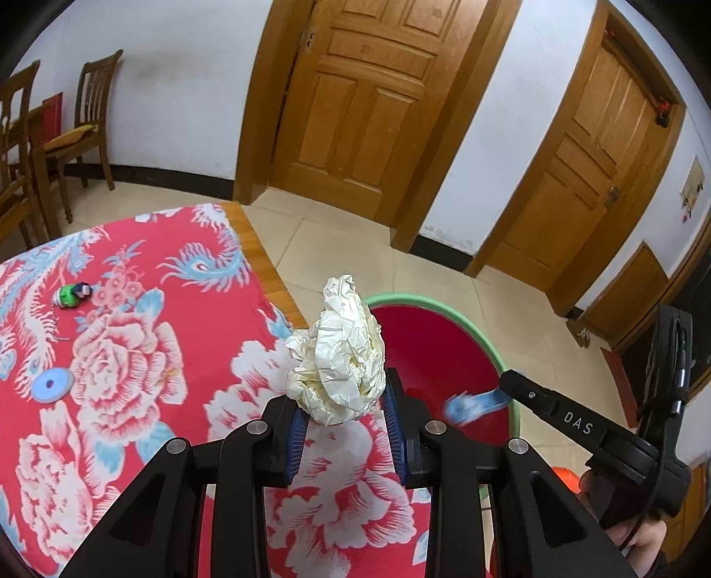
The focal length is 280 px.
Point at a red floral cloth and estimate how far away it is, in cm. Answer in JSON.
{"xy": [173, 346], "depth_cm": 18.1}
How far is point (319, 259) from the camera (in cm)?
118.8
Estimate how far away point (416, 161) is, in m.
1.272
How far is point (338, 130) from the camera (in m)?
1.236
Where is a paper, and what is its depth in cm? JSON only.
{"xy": [337, 382], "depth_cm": 9.3}
